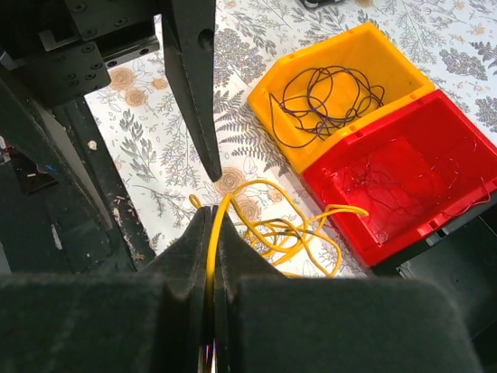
Can you estimate how long the yellow bin located at (362, 48) is?
=> 18.5 centimetres.
